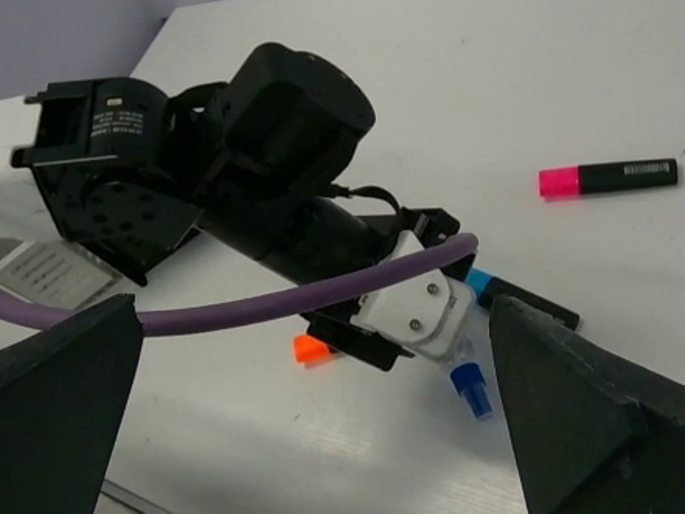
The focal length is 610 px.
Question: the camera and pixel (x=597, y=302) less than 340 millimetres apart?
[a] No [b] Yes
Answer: a

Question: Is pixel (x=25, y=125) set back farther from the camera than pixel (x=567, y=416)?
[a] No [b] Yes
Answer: b

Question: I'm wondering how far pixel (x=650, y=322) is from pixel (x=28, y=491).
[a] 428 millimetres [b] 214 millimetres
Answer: a

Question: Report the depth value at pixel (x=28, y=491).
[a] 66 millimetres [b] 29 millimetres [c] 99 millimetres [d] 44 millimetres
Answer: c

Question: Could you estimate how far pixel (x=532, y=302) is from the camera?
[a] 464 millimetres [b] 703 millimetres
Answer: a

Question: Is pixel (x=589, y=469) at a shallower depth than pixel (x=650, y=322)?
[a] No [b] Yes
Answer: b

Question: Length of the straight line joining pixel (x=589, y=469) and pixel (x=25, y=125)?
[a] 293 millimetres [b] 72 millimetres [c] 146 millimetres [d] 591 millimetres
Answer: a

